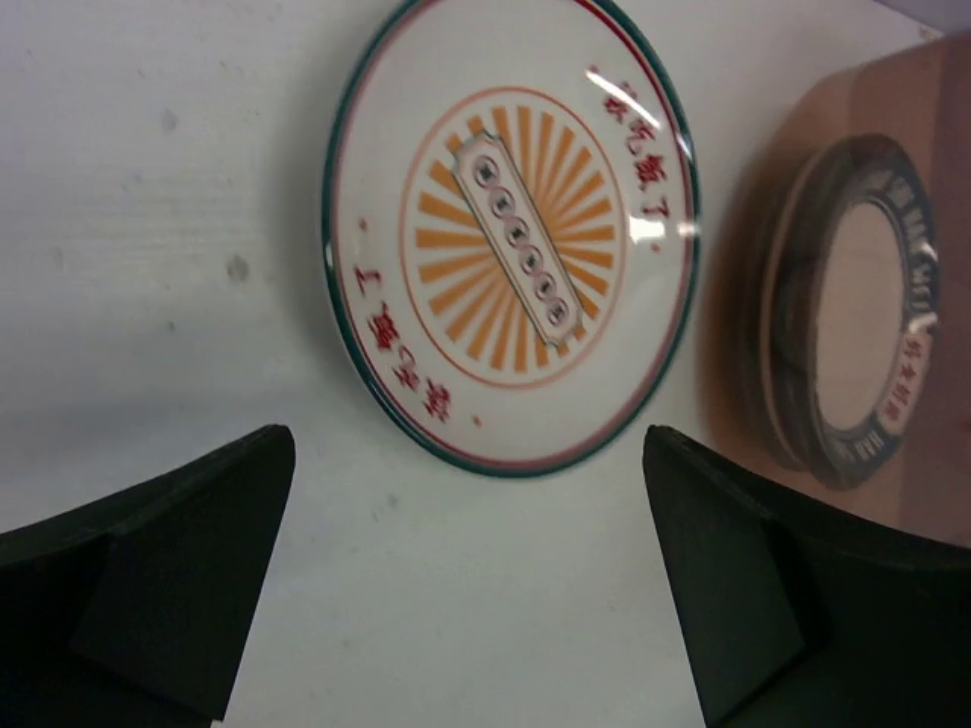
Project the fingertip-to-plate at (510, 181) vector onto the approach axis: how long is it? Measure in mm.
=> 113 millimetres forward.
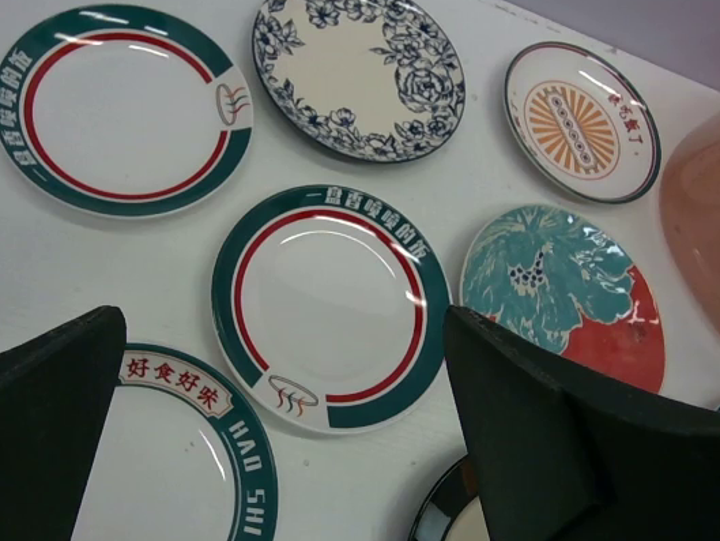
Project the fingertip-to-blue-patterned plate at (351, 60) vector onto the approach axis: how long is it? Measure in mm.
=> 400 millimetres forward.
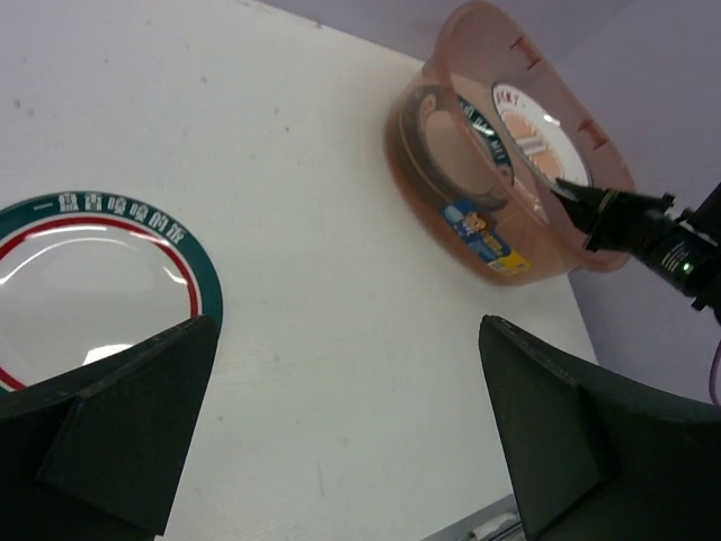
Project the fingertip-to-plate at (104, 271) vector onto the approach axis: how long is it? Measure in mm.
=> 154 millimetres forward.
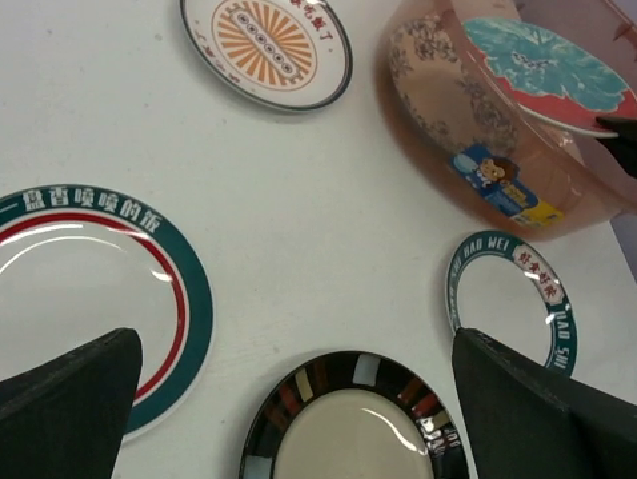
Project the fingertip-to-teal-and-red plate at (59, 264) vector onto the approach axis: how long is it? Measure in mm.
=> 174 millimetres forward.
